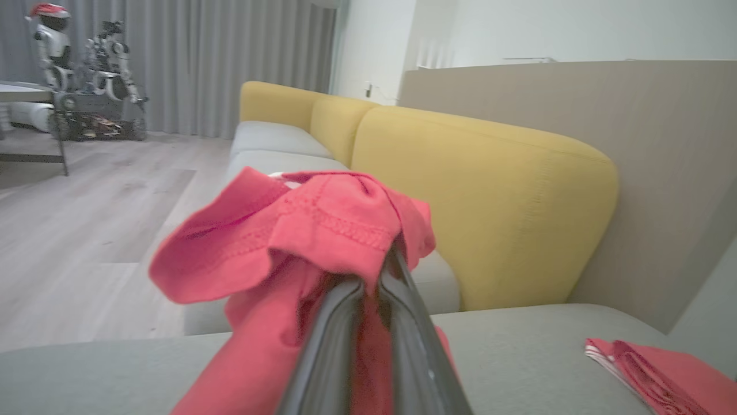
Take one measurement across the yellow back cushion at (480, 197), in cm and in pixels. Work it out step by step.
True size ≈ 47.5 cm
Edges: (462, 303), (494, 122)
Apparent size = √((494 − 462)² + (303 − 122)²) = 184 px
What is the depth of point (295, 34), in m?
3.02
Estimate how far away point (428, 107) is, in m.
1.45
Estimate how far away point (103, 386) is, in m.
0.26
